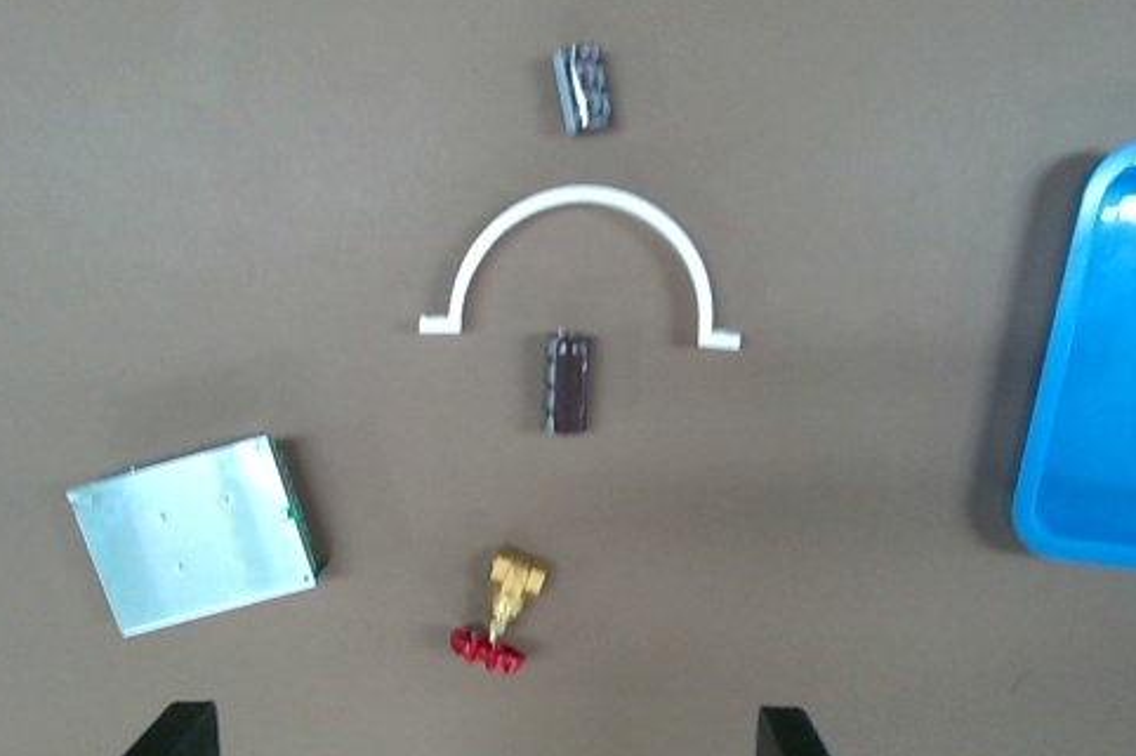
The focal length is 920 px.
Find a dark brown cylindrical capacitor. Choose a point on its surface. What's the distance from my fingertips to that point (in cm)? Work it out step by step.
Where the fingertips would meet: pixel (487, 755), depth: about 16.4 cm
Dark brown cylindrical capacitor: pixel (566, 378), depth: about 56.5 cm
Ahead = object depth - fingertip depth = 56.5 - 16.4 = 40.1 cm
Right of the fingertips: about 2.4 cm
Down from the fingertips: about -8.2 cm
Total distance = sqrt(ahead^2 + right^2 + down^2) = sqrt(40.1^2 + 2.4^2 + (-8.2)^2) = 41.0 cm
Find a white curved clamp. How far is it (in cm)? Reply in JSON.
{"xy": [623, 201], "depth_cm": 54.7}
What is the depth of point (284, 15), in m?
0.55
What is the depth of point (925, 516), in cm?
61.1
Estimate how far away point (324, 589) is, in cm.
60.9
